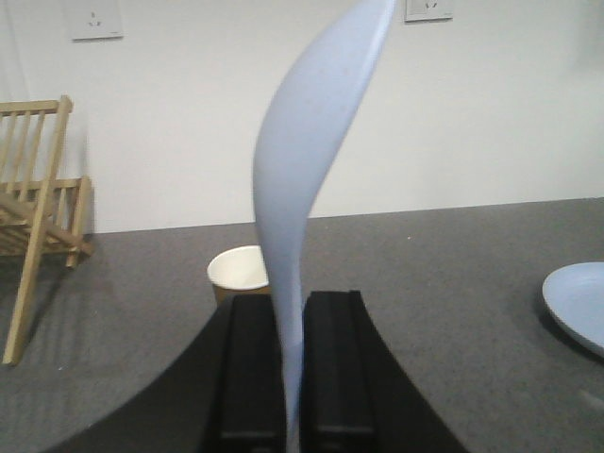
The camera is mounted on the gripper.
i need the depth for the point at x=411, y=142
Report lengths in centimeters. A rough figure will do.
Approx. 91cm
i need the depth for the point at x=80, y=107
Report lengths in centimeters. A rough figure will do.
Approx. 84cm
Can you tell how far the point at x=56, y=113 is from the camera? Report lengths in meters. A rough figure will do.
Approx. 0.74m
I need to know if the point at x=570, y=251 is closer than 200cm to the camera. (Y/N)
Y
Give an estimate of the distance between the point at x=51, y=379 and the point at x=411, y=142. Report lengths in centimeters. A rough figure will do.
Approx. 71cm
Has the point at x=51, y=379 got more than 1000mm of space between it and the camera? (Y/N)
N
